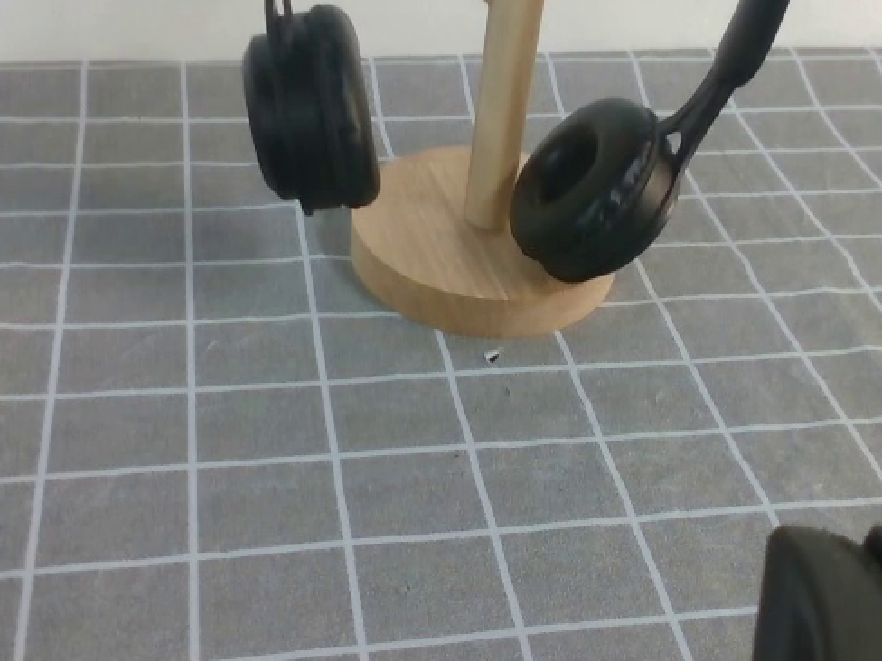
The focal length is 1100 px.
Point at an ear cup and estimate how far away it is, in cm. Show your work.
Pixel: (593, 188)
Edges: (531, 257), (659, 130)
Apparent size = √((659 - 531)² + (257 - 130)²) = 180 px
Physical size ≈ 7.6 cm
Distance = focal length · physical size / apparent size = 1100 · 7.6 / 180 = 46.4 cm
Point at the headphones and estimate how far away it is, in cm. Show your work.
Pixel: (308, 112)
Edges: (243, 78), (359, 60)
Apparent size = √((359 - 243)² + (78 - 60)²) = 117 px
Physical size ≈ 4.6 cm
Distance = focal length · physical size / apparent size = 1100 · 4.6 / 117 = 43.2 cm
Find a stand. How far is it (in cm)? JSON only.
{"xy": [436, 253], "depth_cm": 48.5}
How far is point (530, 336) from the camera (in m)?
0.48
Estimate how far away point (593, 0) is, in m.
0.66
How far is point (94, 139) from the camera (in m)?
0.57
